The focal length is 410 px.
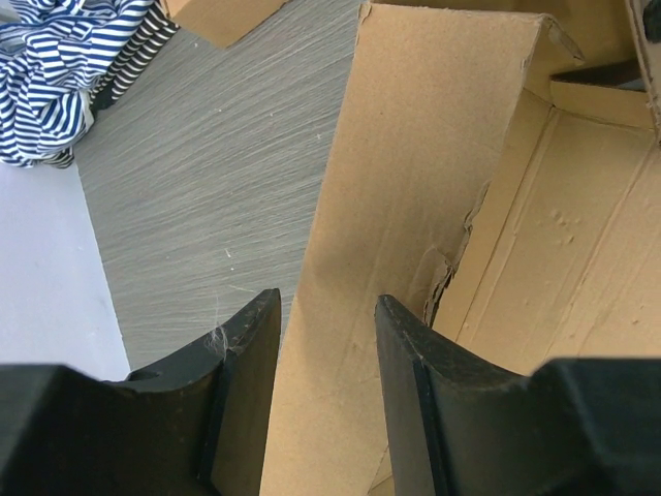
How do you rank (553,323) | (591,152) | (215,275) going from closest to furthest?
1. (591,152)
2. (553,323)
3. (215,275)

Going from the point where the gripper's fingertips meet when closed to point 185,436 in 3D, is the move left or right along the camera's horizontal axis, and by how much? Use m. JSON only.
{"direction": "left", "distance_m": 0.019}

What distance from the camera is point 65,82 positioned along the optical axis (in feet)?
1.415

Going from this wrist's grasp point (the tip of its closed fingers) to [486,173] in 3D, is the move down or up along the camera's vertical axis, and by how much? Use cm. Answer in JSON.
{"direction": "up", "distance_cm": 4.0}

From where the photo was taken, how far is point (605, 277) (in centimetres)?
25.6

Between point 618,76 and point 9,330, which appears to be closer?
point 618,76

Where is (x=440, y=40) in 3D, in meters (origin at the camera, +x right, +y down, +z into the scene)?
(0.033, -0.063, 0.120)

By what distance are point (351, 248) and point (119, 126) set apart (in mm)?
456

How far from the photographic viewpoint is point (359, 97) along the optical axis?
0.453 feet

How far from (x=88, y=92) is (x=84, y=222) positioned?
0.184 m

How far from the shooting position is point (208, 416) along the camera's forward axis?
0.217ft

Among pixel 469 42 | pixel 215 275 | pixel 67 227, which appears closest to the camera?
pixel 469 42

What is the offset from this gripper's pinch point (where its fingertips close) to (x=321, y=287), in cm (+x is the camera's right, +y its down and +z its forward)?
(-0.1, -0.2, 0.9)

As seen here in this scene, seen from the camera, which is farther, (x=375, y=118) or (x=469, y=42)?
(x=375, y=118)

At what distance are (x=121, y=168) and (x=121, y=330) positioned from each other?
222 mm

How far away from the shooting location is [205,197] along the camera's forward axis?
433 millimetres

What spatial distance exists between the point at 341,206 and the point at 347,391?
73mm

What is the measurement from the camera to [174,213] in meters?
0.463

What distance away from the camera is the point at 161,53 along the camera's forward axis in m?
0.432

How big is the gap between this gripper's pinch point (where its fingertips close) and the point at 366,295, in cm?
1.5

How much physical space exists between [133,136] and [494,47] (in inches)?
18.40

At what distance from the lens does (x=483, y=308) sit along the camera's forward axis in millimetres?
300

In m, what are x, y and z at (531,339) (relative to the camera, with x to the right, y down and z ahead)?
(0.142, 0.063, 0.285)

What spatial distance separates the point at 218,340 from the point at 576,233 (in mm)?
251

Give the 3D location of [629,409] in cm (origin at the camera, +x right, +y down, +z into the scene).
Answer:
(2.4, 1.3, 3.3)

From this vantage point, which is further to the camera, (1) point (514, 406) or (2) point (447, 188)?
(2) point (447, 188)

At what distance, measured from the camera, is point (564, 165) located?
259 millimetres
